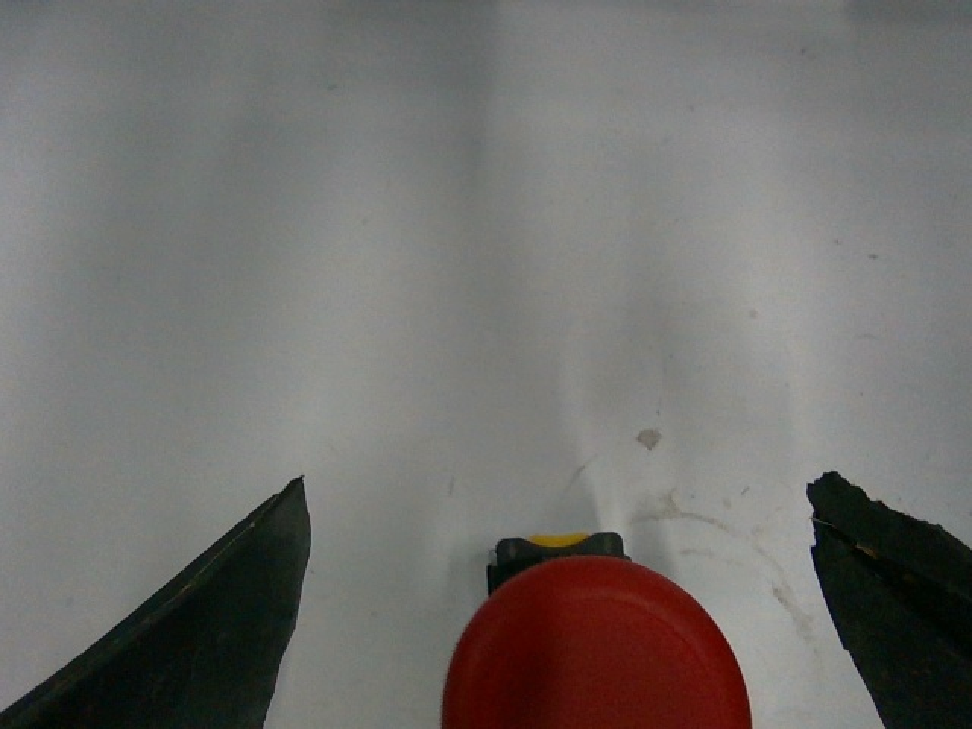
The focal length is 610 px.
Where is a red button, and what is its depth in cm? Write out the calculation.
Position in the image: (597, 647)
Endpoints: (459, 642), (726, 642)
Span in pixels = 726 − 459 = 267 px
True span ≈ 3.4 cm
Distance from the camera = focal length × true span ÷ span in pixels = 610 × 3.4 ÷ 267 = 7.8 cm
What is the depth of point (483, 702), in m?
0.077
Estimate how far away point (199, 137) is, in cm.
18.3
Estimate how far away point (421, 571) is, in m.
0.144
